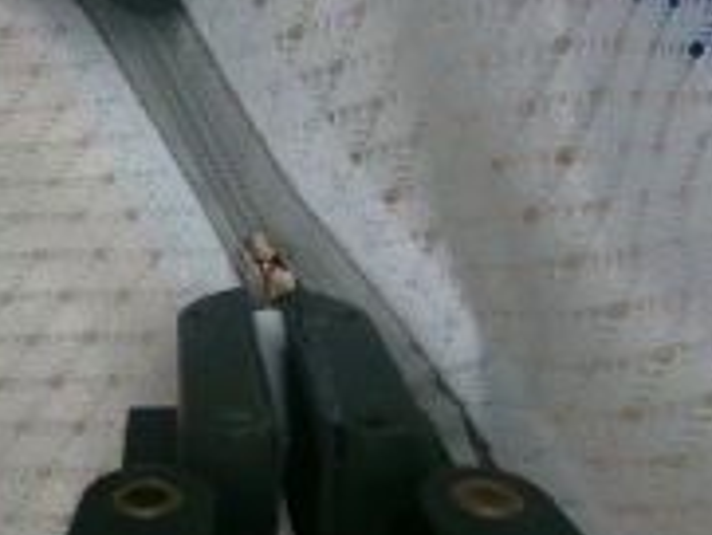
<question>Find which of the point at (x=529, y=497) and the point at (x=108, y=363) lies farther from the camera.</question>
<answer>the point at (x=108, y=363)</answer>
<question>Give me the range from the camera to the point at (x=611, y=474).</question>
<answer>11.9 centimetres</answer>
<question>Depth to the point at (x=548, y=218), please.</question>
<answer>11.8 centimetres</answer>
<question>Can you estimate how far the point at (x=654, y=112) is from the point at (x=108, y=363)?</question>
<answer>7.8 centimetres</answer>
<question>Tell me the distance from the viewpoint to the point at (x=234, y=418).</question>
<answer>7.1 centimetres</answer>
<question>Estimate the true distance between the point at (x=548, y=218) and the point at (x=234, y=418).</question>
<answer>6.1 centimetres</answer>
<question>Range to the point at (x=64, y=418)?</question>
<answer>11.1 centimetres</answer>
